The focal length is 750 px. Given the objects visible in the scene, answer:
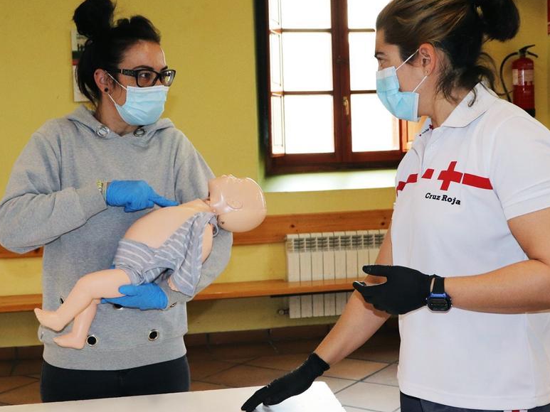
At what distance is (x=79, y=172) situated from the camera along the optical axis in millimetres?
1852

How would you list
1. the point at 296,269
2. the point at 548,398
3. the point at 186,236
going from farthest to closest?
the point at 296,269 → the point at 186,236 → the point at 548,398

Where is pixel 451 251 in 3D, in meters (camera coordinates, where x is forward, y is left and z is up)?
(1.45, -0.34, -0.09)

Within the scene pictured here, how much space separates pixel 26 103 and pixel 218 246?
3.38 metres

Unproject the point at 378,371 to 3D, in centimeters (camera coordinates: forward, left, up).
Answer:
(449, -62, -100)

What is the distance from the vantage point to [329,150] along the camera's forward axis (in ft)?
18.4

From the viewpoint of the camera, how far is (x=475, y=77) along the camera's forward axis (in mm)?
1527

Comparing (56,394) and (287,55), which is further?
(287,55)

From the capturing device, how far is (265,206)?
6.29 ft

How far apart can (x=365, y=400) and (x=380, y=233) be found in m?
1.44

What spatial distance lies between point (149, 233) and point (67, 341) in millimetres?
312

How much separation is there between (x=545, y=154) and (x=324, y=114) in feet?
14.0

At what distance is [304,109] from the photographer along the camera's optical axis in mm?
5512

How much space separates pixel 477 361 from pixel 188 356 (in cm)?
369

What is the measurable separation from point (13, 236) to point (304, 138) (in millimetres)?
3958

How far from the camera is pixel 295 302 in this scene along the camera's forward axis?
5.14m

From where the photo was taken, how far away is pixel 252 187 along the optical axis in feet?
6.14

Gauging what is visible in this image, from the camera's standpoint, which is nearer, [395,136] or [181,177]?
[181,177]

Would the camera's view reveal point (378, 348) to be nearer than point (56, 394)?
No

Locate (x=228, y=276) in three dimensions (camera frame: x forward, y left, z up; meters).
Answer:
(5.06, 0.31, -0.48)

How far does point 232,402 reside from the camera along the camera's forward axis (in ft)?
5.94

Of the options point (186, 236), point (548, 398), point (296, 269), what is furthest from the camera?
point (296, 269)

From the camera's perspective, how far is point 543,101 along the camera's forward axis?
5.26 m
